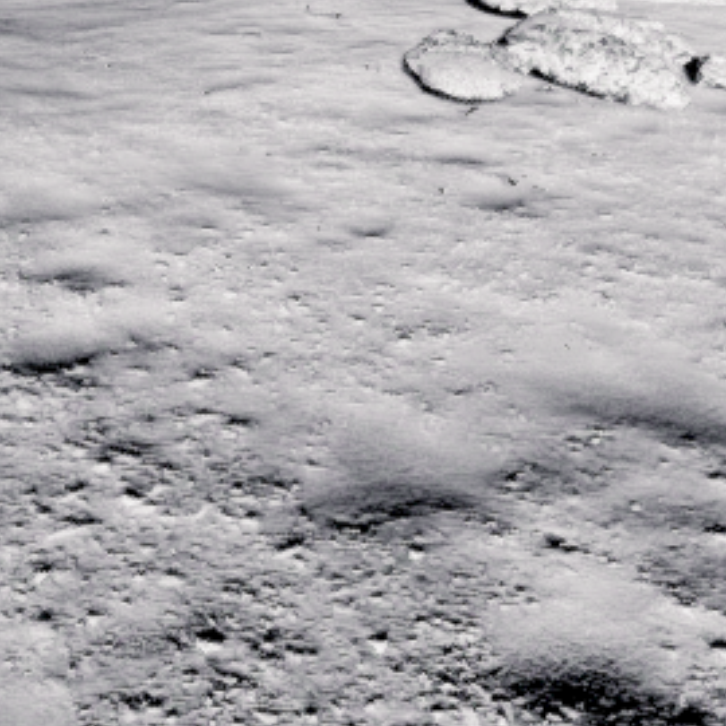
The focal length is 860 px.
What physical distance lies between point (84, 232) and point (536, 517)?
13.5ft

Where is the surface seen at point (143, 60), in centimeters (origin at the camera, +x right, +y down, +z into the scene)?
(-307, -423, 1127)

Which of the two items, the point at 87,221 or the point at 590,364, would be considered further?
the point at 87,221

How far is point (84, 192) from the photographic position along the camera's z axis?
715 cm

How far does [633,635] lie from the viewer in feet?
12.1

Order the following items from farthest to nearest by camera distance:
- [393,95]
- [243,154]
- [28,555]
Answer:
[393,95], [243,154], [28,555]

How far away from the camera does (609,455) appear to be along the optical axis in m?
4.65

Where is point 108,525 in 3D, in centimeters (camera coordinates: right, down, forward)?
(-112, 67, 391)

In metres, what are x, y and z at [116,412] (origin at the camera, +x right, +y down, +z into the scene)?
(-1.32, 0.23, 4.66)

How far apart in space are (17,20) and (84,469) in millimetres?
14015

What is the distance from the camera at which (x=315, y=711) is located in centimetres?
324

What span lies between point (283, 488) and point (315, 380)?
99 centimetres

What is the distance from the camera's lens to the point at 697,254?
22.6 ft

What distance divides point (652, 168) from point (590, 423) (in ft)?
14.6

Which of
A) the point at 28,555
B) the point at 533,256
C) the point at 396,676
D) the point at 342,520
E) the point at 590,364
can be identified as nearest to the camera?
the point at 396,676

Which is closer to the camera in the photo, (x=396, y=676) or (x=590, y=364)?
(x=396, y=676)

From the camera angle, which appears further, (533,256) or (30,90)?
(30,90)

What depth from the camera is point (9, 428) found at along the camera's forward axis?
4459mm

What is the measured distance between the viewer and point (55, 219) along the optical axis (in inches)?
263

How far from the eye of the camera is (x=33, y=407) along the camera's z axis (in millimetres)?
4641

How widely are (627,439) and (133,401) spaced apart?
8.65 ft

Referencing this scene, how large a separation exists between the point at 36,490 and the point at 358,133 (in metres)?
5.81

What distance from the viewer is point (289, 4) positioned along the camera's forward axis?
44.6ft
